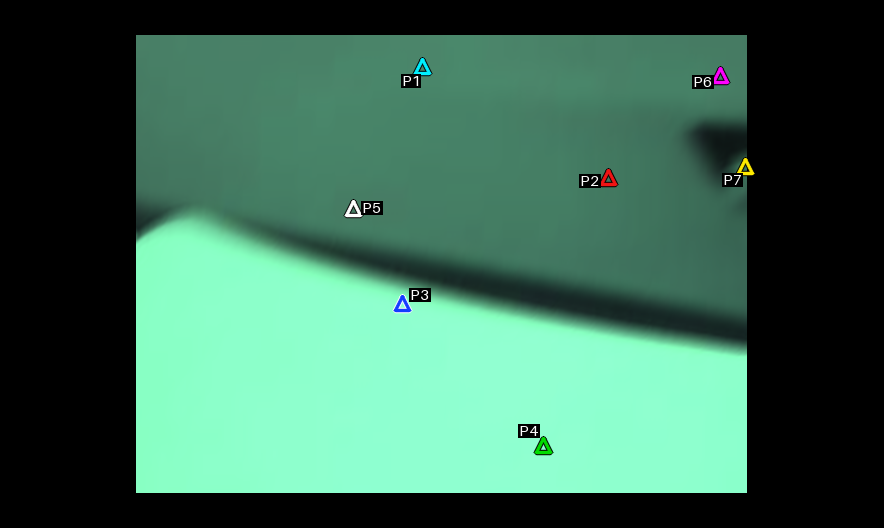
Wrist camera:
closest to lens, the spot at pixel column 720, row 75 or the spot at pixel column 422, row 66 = spot at pixel column 720, row 75
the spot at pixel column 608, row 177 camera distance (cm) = 105.9
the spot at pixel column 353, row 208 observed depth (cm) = 143.0
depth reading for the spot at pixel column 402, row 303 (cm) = 55.9
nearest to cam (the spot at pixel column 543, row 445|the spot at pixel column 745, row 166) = spot at pixel column 543, row 445
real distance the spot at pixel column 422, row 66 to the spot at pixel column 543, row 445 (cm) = 63.2
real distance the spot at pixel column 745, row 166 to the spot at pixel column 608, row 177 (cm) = 16.0
